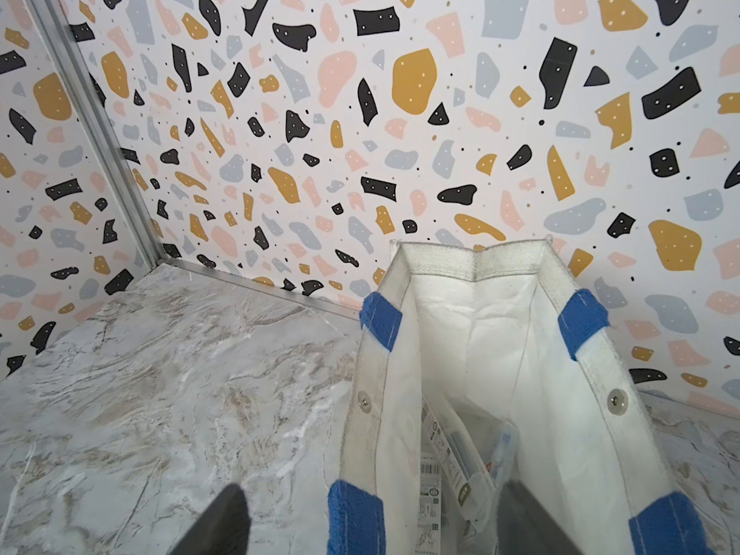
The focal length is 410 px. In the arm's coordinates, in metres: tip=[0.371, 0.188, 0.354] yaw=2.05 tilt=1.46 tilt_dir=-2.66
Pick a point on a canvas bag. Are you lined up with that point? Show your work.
Canvas bag: at (481, 325)
Going straight down, the gripper lands: below the image
Offset right in the image ≈ 0.090 m
Offset up in the image ≈ 0.251 m
Image right, in the arm's axes = (cos(yaw), sin(yaw)) = (cos(2.05), sin(2.05)) = (-0.461, 0.887)
Image up, in the arm's axes = (-sin(yaw), cos(yaw)) = (-0.887, -0.461)
Move = offset right × image right + offset up × image up = 0.090 × (-0.461, 0.887) + 0.251 × (-0.887, -0.461) = (-0.264, -0.036) m
Target = tip + move = (0.371, 0.188) + (-0.264, -0.036) = (0.107, 0.152) m
Distance to move = √((-0.264)² + (-0.036)²) = 0.266 m
Lined up (within 0.02 m)? 0.266 ≥ 0.02, so no
